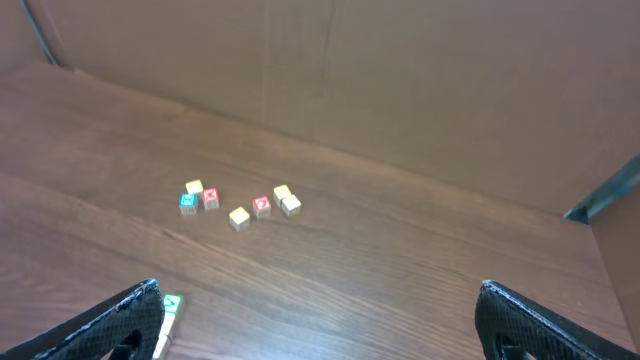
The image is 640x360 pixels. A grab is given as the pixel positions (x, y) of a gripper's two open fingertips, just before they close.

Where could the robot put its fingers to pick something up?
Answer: [[249, 214], [272, 206]]

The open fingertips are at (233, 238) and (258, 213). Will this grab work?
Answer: No

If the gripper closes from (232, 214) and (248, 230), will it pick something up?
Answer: Yes

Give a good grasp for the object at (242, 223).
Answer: [[226, 213], [255, 229]]

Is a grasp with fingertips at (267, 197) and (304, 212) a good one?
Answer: Yes

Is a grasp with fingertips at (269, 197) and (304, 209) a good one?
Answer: Yes

